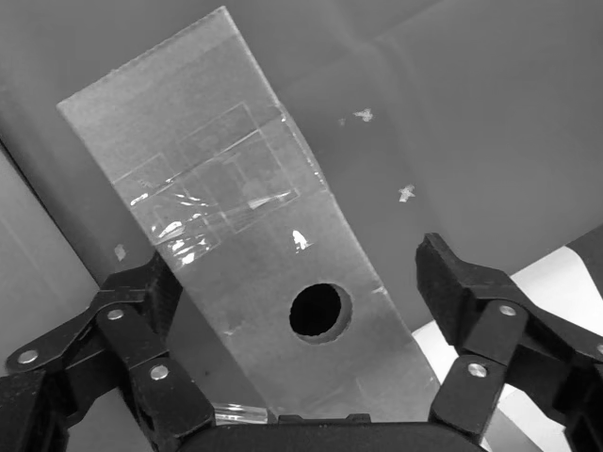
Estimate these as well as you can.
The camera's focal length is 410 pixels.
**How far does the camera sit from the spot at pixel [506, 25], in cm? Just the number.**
37.4

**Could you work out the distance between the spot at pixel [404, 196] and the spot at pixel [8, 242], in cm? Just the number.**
32.4

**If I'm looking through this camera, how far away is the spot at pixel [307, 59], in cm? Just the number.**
34.7

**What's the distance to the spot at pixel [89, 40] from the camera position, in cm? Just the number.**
30.9

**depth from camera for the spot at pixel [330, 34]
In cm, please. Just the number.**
34.6

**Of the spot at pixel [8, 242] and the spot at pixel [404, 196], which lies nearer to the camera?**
spot at pixel [8, 242]

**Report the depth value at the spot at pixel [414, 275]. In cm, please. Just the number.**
41.5

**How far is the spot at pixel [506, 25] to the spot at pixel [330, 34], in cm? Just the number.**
15.9

